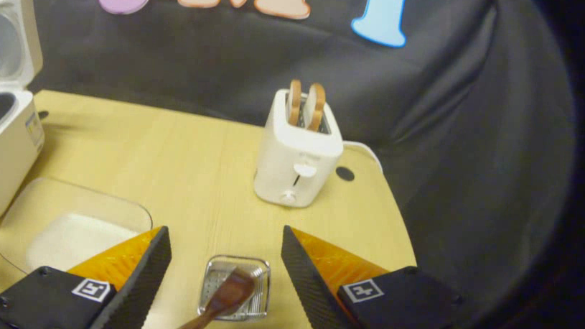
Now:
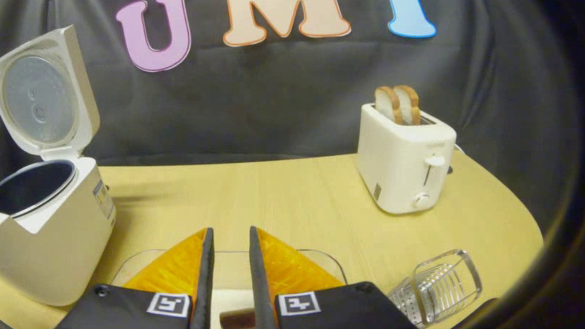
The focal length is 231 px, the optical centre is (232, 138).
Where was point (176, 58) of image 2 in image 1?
[135, 5]
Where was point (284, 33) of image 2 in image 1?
[238, 3]
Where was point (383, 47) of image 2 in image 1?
[337, 41]
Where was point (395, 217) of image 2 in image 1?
[265, 203]
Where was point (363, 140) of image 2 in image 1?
[267, 122]
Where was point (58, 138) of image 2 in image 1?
[9, 74]
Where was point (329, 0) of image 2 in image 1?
out of view
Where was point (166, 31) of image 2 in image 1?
out of view
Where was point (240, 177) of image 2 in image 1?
[155, 126]
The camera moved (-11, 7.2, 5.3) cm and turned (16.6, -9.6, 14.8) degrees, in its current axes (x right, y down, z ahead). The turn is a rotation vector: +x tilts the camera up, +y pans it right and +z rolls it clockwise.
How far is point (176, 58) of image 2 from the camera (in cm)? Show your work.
Match in image 1: (135, 5)
Lens distortion: too large to triangulate
Depth ≈ 64.0 cm
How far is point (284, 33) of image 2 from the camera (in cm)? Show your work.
Match in image 1: (238, 3)
Lens distortion: too large to triangulate
Depth ≈ 56.4 cm
